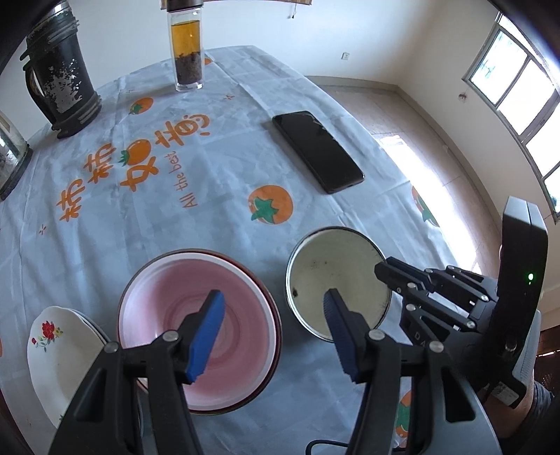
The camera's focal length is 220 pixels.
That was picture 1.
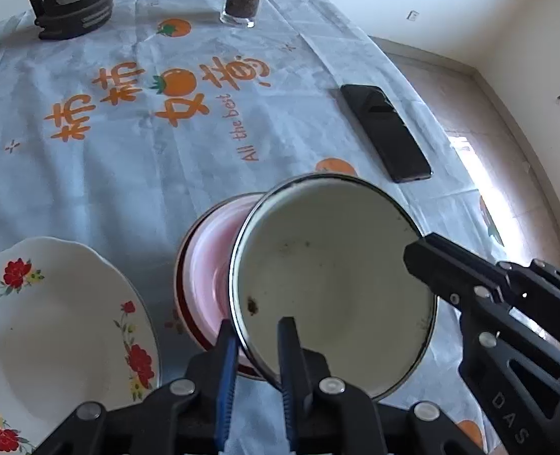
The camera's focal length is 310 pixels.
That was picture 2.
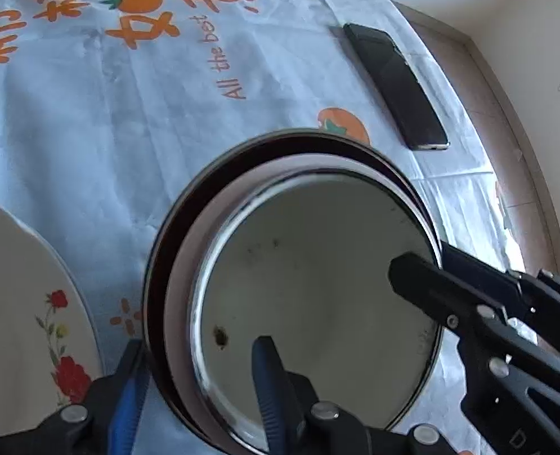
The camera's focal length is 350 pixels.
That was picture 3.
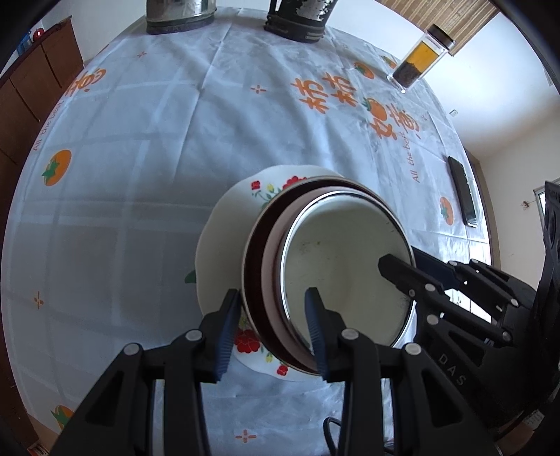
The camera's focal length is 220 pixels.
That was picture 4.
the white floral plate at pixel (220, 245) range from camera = 14.4 cm
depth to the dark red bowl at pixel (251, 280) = 10.4 cm
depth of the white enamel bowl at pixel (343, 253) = 16.6 cm
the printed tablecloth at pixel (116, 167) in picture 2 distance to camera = 26.5 cm
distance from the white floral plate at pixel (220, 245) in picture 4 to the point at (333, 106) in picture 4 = 27.2 cm
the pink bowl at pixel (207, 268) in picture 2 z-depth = 18.3 cm
